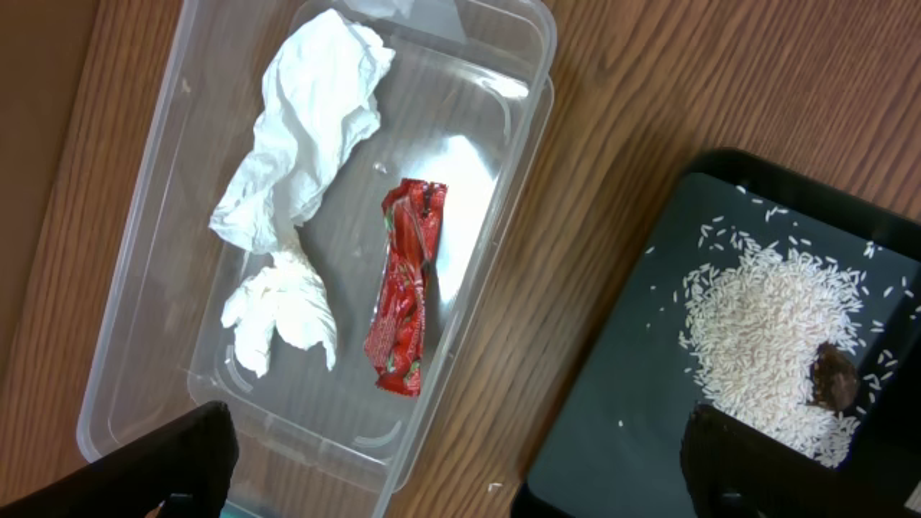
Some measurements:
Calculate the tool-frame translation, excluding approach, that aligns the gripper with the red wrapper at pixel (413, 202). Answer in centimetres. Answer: left: 2.9; down: 2.4
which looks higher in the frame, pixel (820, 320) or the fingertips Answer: pixel (820, 320)
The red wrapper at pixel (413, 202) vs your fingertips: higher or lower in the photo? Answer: higher
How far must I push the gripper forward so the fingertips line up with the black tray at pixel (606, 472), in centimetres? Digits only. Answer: 15.9
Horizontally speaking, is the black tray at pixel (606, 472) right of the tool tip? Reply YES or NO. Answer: YES
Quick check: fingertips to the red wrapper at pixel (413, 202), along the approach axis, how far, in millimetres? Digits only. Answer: 222
